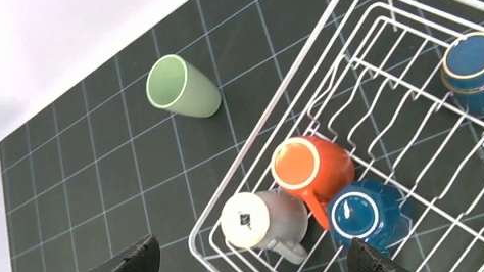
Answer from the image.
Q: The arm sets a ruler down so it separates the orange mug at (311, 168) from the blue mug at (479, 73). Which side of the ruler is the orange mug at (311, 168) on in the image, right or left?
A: left
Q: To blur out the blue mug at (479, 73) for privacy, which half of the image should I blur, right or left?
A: right
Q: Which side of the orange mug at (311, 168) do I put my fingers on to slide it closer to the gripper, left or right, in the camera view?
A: right
